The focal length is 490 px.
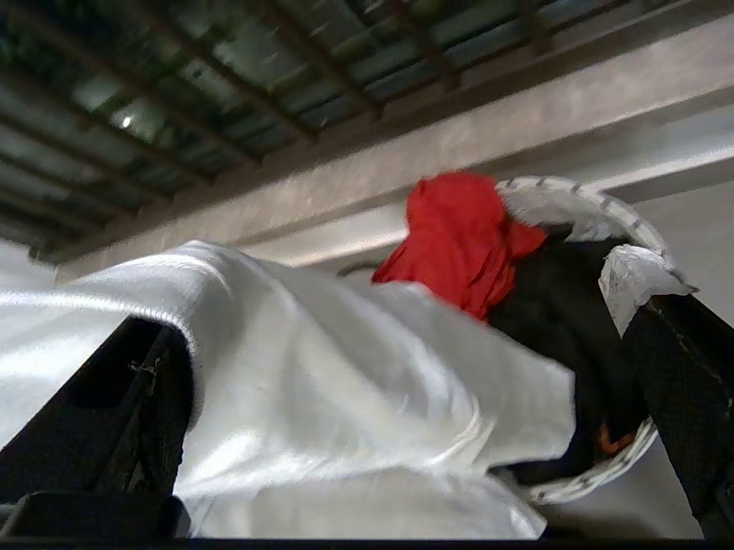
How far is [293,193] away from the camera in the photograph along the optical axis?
37.31 inches

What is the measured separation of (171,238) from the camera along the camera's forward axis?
1150mm

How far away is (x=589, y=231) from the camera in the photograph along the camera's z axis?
0.582 metres

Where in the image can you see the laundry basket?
[571,201]

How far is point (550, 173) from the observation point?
758 millimetres

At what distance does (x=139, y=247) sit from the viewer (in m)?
1.223

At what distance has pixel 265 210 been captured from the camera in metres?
0.985

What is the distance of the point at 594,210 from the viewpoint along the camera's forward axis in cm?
55.4
